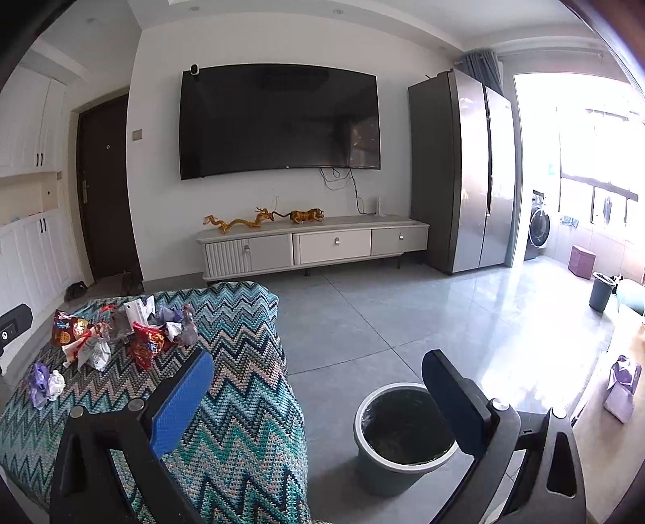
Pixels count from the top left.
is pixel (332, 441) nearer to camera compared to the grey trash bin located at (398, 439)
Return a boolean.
false
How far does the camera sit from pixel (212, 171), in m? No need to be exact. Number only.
1.5
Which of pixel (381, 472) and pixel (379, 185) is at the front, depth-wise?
pixel (381, 472)
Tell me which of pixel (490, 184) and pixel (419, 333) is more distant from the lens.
pixel (490, 184)
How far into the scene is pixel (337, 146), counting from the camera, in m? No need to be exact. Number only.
1.7
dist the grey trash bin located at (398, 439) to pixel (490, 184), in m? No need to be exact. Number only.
2.1
